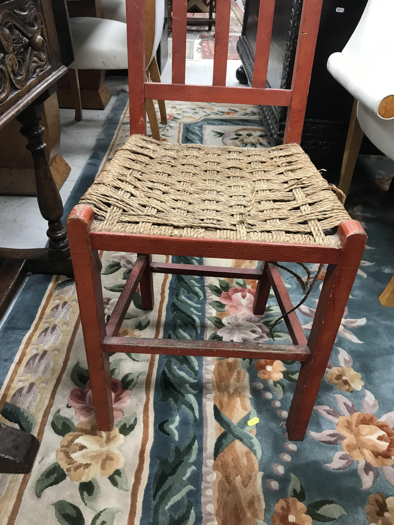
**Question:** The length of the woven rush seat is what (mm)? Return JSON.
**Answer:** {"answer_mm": 413}

